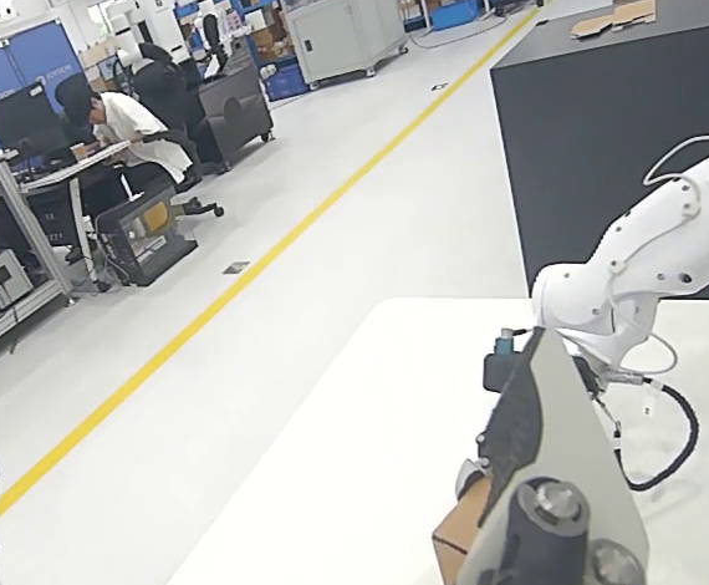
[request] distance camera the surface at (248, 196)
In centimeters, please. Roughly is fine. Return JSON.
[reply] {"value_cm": 395}
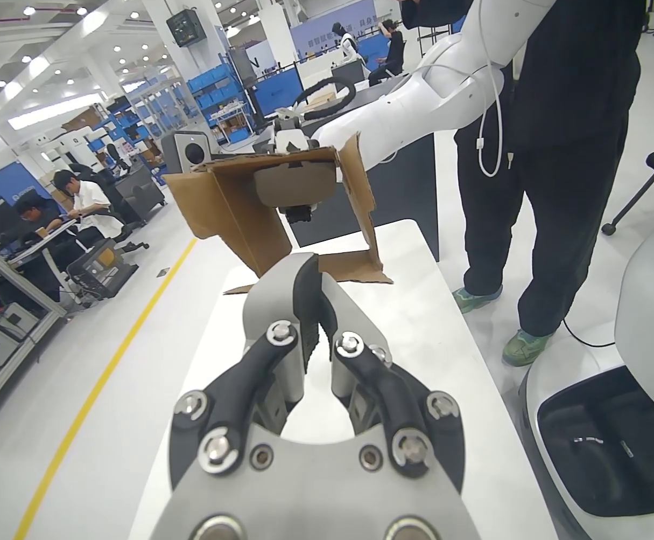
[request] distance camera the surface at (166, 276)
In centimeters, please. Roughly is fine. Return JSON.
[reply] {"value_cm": 235}
